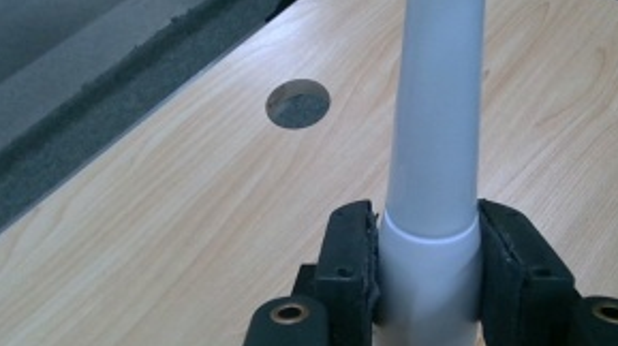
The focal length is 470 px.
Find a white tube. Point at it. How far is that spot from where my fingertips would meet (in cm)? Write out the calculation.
Where the fingertips would meet: pixel (416, 244), depth ≈ 11.4 cm
White tube: pixel (424, 334), depth ≈ 9.6 cm
Ahead = object depth − fingertip depth = 9.6 − 11.4 = -1.8 cm
Right of the fingertips ≈ 0.0 cm
Down from the fingertips ≈ 1.7 cm
Distance = √(ahead² + right² + down²) = √((-1.8)² + 0.0² + 1.7²) = 2.5 cm
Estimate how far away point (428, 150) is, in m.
0.082
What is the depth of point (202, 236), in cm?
30.3
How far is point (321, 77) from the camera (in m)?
0.363
